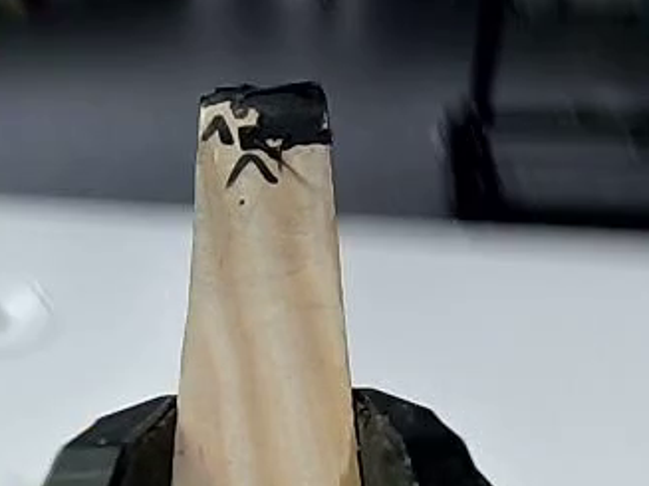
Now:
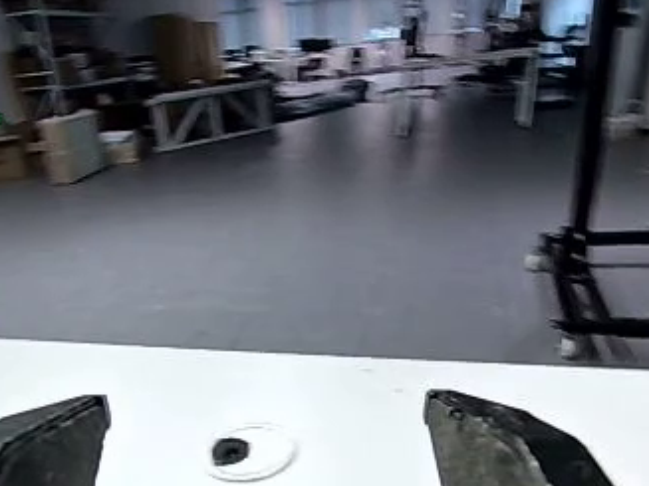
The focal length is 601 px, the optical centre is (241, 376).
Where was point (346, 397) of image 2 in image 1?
[127, 258]
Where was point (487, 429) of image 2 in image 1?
on the gripper
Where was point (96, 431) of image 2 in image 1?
on the gripper
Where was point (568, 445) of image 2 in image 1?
on the gripper
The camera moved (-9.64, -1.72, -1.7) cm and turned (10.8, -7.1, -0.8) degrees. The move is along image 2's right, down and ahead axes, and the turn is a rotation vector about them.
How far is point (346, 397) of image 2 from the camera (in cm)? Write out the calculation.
Match in image 1: (127, 258)
Lens distortion: small
Corrected for the turn = (127, 258) rotated by (-10.8, 7.1, 0.8) degrees = (205, 373)
Parallax in x = 205 − 346 = -141 px
Pixels from centre = 205 − 241 = -36 px
Depth = (focal length × move right − pixels from centre × move ahead) / parallax = (601 × (-9.64) − (-36) × (-1.7)) / (-141) = (-5793.64 − 61.2) / (-141) = -5854.84 / (-141) = 41.5 cm
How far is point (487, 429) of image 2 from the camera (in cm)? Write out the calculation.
Match in image 1: it moves with the camera, so can't triangulate
Depth by eye ≈ 7.7 cm
